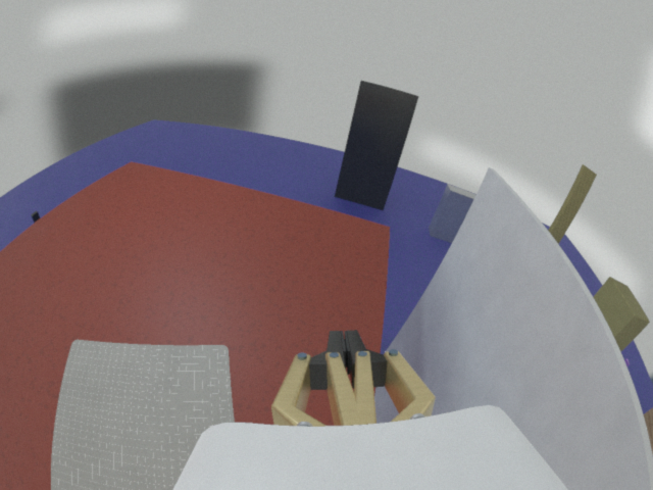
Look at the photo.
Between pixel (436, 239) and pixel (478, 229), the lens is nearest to pixel (478, 229).
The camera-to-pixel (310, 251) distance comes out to 0.67 m.
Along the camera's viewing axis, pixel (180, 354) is 0.38 m out.
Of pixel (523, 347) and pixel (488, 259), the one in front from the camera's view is pixel (523, 347).
